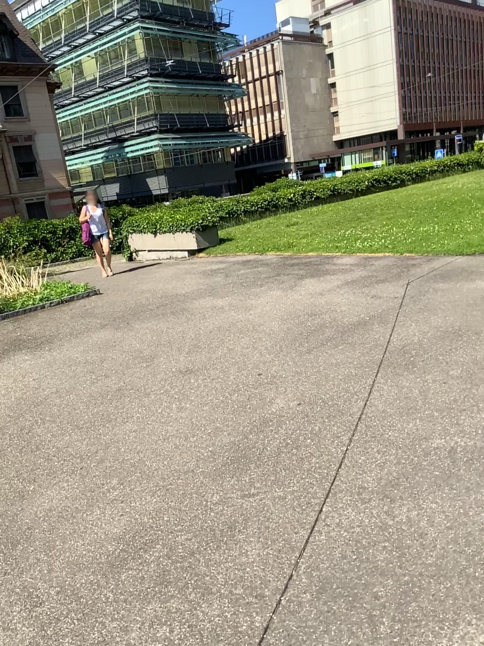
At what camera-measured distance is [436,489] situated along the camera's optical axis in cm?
228

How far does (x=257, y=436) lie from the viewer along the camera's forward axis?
2.99m

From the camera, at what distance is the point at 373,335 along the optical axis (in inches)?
170

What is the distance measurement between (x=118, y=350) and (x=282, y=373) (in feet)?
5.83

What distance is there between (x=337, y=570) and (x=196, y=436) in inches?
53.4

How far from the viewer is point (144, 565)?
211cm

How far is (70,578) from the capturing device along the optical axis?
2121 mm

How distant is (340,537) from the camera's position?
6.82 feet

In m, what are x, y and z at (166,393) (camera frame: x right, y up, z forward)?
(-0.53, -0.55, 3.81)

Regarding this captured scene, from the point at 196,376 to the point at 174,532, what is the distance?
1837 mm

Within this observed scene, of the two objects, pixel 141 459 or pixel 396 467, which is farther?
pixel 141 459

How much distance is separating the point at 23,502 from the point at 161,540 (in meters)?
0.91

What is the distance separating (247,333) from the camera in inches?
191

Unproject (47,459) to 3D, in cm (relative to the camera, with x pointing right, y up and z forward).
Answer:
(-112, -83, 312)

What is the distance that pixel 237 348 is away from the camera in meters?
4.50

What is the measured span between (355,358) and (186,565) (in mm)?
2207

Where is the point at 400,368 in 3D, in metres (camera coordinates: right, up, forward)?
(1.07, -0.35, 3.59)

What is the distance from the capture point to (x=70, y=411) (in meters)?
3.75

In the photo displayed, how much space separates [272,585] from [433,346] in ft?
8.20

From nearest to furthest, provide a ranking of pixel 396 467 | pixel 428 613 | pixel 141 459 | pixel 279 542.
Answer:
1. pixel 428 613
2. pixel 279 542
3. pixel 396 467
4. pixel 141 459

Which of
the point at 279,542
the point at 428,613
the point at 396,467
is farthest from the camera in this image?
the point at 396,467

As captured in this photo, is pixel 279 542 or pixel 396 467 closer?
pixel 279 542
